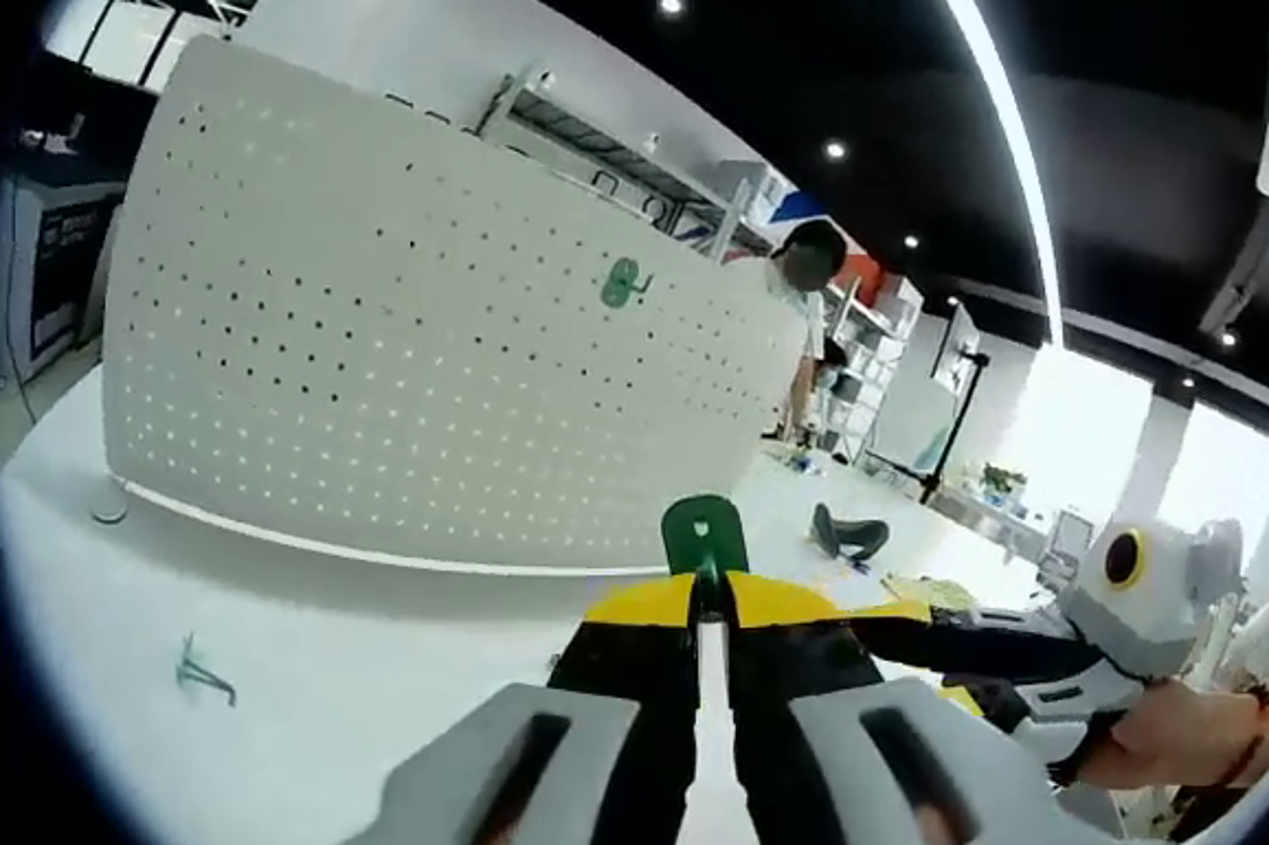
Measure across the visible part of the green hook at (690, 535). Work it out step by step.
Physical size ≈ 2.5 cm
Opposite edges: (661, 538), (742, 531)
Apparent size = sqrt((742 - 661)^2 + (538 - 531)^2) = 81 px
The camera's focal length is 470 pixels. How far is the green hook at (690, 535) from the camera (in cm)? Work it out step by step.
Distance from the camera = focal length * physical size / apparent size = 470 * 2.5 / 81 = 14.5 cm
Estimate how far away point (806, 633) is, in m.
0.070
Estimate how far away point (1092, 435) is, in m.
3.821
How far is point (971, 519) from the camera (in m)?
2.753
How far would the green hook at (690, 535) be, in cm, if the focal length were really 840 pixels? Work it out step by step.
Distance from the camera = focal length * physical size / apparent size = 840 * 2.5 / 81 = 25.9 cm
